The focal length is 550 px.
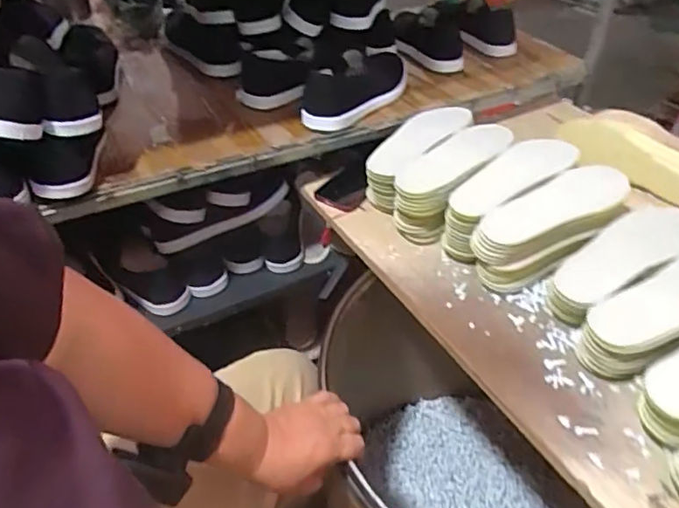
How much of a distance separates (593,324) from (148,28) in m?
1.106

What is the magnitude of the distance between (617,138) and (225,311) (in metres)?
0.768

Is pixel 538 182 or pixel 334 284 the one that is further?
pixel 334 284

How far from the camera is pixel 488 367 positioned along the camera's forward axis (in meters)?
0.650

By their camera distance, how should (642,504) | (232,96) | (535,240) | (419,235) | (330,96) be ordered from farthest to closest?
(232,96), (330,96), (419,235), (535,240), (642,504)

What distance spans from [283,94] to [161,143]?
22.2 cm

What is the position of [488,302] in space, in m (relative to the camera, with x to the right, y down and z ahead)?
(0.197, 0.064, 0.722)

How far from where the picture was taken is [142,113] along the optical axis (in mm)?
955

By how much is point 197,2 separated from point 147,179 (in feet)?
1.575

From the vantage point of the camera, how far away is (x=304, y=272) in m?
1.100

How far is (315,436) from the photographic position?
56.6cm

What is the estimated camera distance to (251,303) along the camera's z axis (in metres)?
1.089

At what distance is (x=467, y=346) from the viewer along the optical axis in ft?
2.205

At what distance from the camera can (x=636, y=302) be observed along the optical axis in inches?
25.10

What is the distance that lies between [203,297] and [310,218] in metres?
0.281

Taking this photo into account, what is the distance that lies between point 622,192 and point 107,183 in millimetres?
729

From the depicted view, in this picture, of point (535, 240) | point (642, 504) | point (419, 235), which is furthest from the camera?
point (419, 235)

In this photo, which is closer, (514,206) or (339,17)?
(514,206)

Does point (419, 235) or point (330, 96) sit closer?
point (419, 235)

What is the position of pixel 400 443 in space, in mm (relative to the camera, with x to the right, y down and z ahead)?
(120, 368, 1080)

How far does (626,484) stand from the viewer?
53.5cm

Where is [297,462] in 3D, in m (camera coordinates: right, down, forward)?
(-0.040, 0.202, 0.551)

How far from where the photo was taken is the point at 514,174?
0.760m
